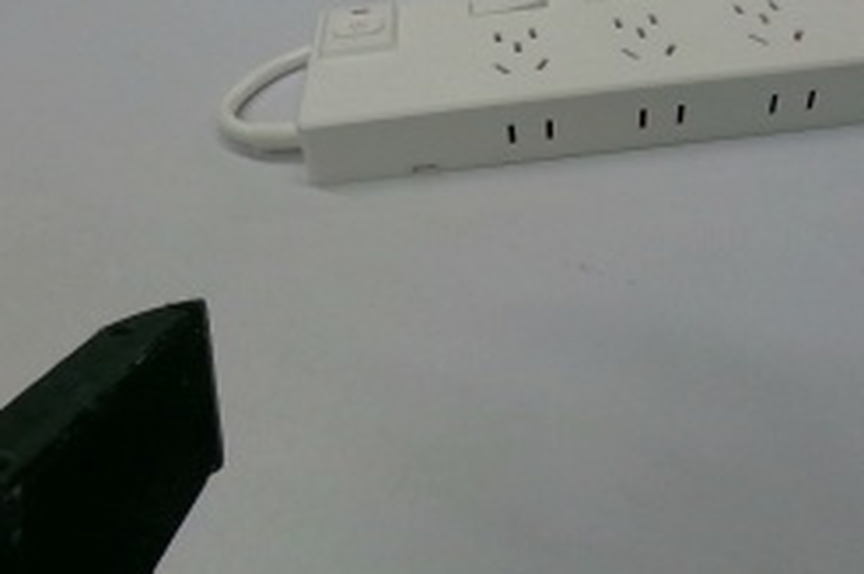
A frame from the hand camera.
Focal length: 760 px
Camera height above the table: 15 cm.
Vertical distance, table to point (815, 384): 0 cm.
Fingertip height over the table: 7 cm.
